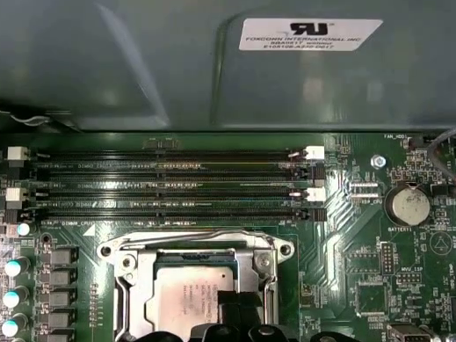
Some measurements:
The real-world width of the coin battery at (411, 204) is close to 0.024 m.
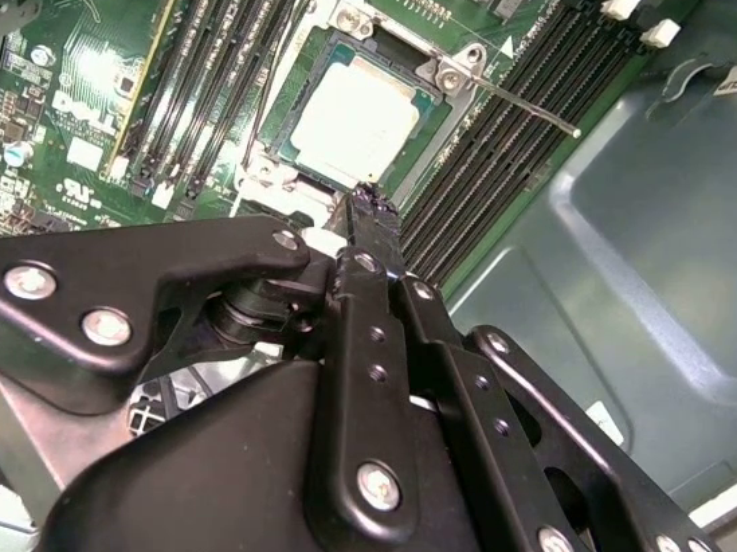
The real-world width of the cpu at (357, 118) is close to 0.044 m.
